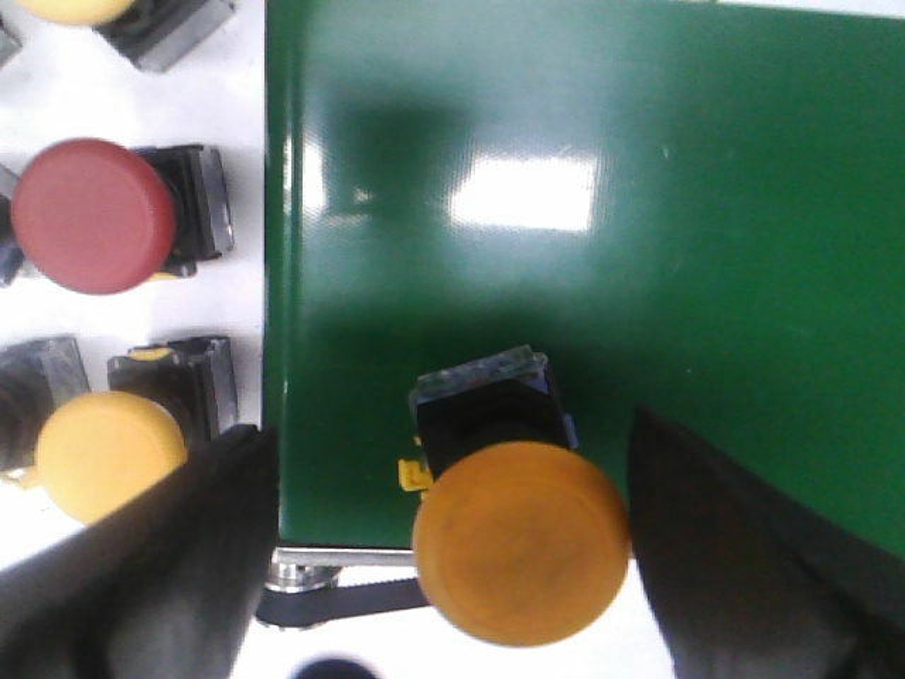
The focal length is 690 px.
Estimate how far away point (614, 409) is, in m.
0.19
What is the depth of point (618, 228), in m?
0.18
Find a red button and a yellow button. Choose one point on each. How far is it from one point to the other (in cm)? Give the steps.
Red button: at (92, 205), depth ≈ 16.9 cm
Yellow button: at (519, 541), depth ≈ 10.9 cm
Difference in the image plane ≈ 11.5 cm
Depth difference = 16.9 - 10.9 = 6.0 cm
Distance = √(difference in the image plane² + depth difference²) = √(11.5² + 6.0²) = 13.0 cm
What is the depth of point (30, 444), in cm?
21.8
